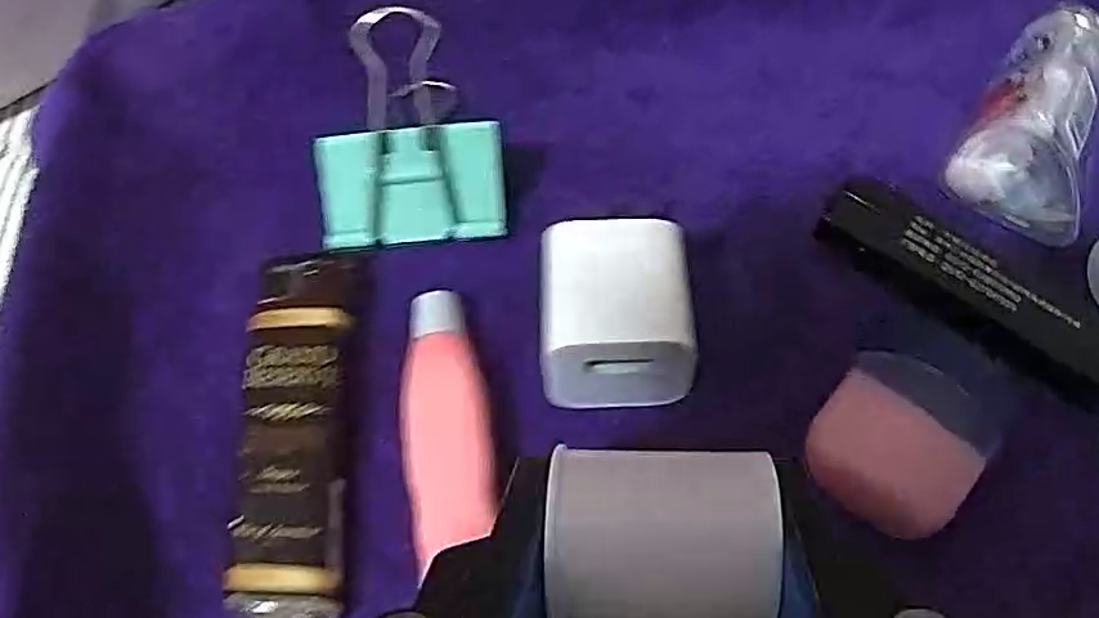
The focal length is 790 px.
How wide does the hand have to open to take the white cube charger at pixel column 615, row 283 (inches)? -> 1.1 inches
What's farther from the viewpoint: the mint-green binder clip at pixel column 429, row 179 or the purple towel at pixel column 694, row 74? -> the purple towel
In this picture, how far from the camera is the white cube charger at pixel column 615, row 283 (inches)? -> 5.7 inches
